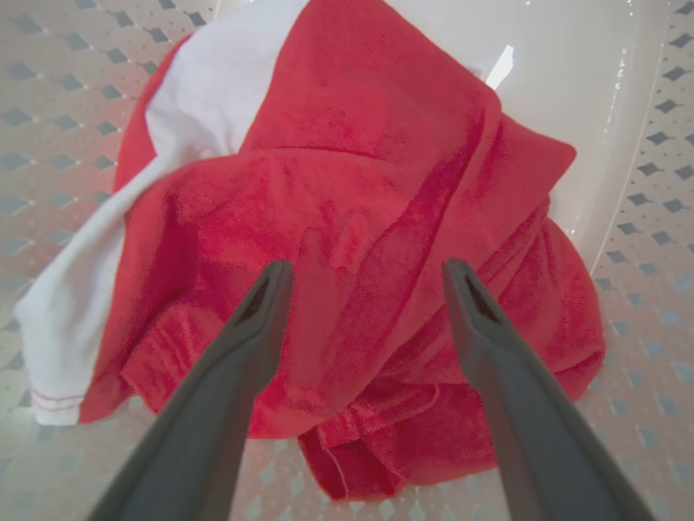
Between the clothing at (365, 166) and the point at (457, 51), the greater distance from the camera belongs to the point at (457, 51).
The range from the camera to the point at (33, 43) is 118 millimetres.
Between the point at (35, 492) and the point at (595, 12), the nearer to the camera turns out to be the point at (35, 492).
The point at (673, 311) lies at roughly 113 millimetres from the camera.
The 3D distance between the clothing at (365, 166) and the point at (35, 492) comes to 145 millimetres.
